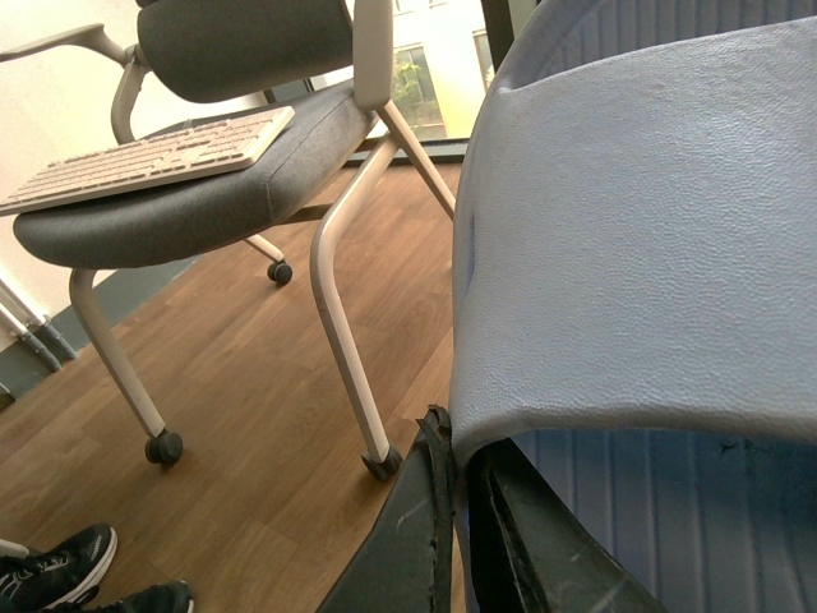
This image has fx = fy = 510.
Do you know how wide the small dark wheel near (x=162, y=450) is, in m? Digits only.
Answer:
0.064
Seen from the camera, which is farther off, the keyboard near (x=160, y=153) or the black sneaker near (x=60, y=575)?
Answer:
black sneaker
